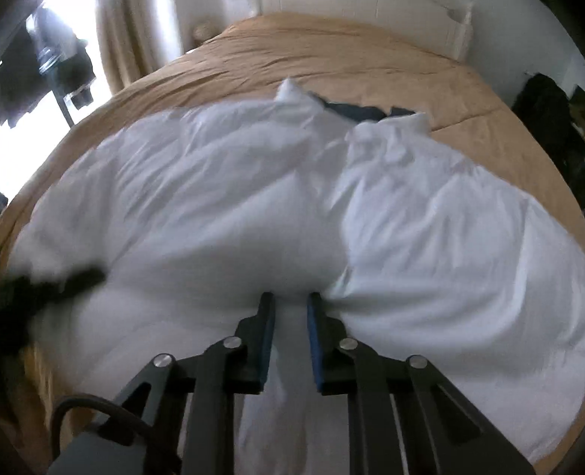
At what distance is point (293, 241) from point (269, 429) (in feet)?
0.32

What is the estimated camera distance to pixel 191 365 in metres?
0.07

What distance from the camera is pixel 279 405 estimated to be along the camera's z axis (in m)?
0.09

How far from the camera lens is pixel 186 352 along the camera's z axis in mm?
99

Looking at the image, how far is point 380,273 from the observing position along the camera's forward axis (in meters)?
0.11

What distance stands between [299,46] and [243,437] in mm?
737

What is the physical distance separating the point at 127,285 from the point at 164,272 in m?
0.03

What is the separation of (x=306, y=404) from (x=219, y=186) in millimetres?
130

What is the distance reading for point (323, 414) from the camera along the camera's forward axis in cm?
8.7

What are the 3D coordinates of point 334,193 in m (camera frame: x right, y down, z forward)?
(0.024, -0.026, 0.133)

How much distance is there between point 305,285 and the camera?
0.11m

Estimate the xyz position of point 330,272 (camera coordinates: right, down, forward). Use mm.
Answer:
(19, 17, 112)

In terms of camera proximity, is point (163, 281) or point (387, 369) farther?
point (163, 281)

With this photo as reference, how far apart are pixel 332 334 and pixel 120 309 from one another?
0.13 m

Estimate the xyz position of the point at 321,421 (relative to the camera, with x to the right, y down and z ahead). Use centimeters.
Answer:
(1.5, 9.0, 8.6)

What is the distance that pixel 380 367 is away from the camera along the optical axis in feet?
0.21

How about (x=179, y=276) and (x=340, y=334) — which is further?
(x=179, y=276)

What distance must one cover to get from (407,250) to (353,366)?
6.7cm

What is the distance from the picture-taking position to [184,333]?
0.11 meters

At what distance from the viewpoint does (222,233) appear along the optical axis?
0.12m

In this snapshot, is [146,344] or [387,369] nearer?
[387,369]
